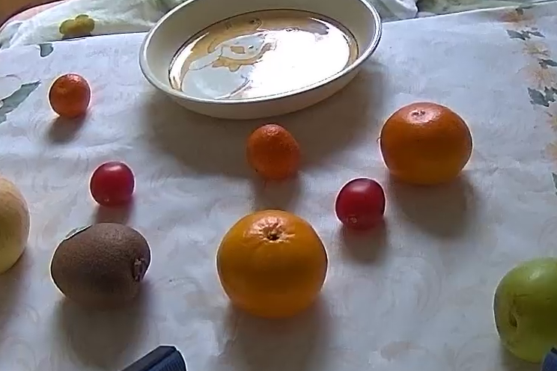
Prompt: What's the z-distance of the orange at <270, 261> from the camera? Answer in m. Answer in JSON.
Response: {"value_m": 0.275}

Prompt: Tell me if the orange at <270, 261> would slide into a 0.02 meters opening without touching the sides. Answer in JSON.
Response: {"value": false}

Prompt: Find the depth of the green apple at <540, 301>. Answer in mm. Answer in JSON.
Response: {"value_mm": 257}

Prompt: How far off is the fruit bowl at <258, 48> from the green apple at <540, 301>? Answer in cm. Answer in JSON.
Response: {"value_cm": 33.1}

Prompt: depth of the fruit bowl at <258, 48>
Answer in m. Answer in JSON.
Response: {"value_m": 0.466}

